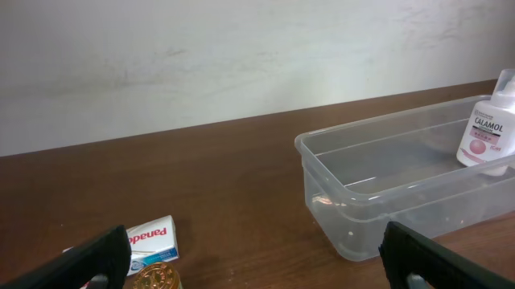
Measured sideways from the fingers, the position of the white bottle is 32.4 centimeters right.
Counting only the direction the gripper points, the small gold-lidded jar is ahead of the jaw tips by 7.8 centimeters.
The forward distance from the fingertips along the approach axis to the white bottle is 25.8 centimeters.
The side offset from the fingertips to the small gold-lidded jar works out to 8.4 centimeters left.
